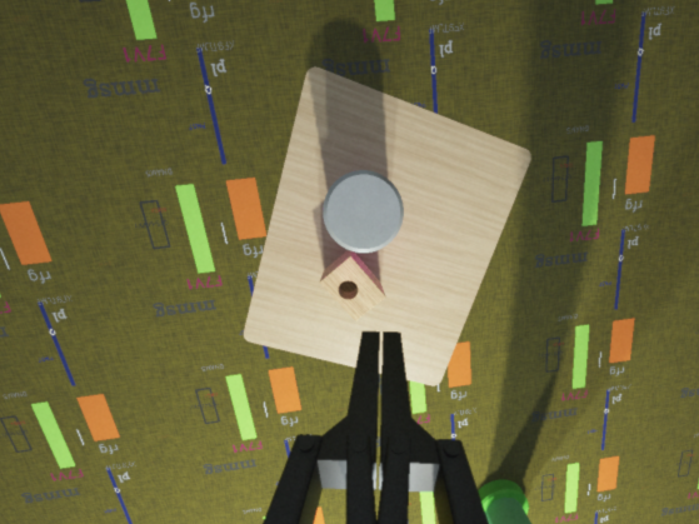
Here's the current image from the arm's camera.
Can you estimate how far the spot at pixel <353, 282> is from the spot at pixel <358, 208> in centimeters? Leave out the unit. 12.1
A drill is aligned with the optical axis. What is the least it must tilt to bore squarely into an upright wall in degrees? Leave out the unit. 78
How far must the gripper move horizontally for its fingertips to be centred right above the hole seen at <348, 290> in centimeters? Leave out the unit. 4.0
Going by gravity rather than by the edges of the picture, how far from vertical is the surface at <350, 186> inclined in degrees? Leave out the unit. 90
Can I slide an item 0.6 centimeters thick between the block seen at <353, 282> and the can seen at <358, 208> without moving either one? Yes
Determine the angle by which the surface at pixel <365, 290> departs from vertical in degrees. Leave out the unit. 89
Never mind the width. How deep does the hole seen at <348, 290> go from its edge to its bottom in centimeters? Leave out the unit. 2.9
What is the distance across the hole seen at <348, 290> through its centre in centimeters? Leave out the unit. 2.3
